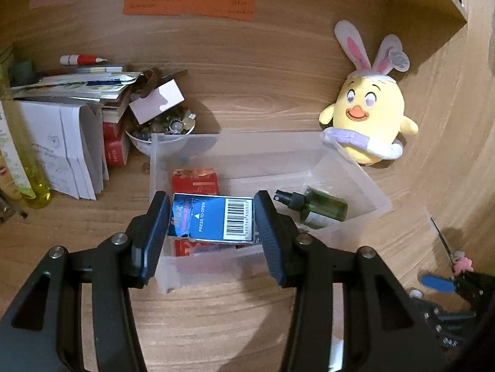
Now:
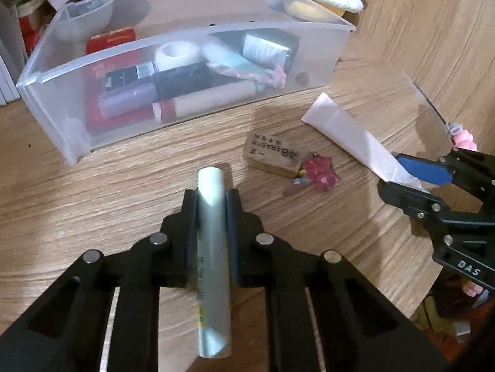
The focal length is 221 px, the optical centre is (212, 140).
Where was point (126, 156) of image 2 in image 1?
[209, 296]
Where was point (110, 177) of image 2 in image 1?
[197, 310]
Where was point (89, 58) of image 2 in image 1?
[215, 256]
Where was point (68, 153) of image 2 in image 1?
[164, 288]
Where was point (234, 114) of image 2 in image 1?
hidden
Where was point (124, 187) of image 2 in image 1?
[208, 319]
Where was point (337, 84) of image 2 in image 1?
[367, 238]
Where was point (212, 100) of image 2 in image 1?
hidden
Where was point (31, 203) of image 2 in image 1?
hidden
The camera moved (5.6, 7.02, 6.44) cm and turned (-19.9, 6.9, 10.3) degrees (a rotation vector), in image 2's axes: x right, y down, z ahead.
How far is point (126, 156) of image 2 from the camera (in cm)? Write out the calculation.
In image 1: (209, 296)
Lens distortion: too large to triangulate
Estimated depth ≈ 14.9 cm
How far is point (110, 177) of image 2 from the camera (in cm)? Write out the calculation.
In image 1: (197, 310)
Lens distortion: too large to triangulate
Estimated depth ≈ 13.8 cm
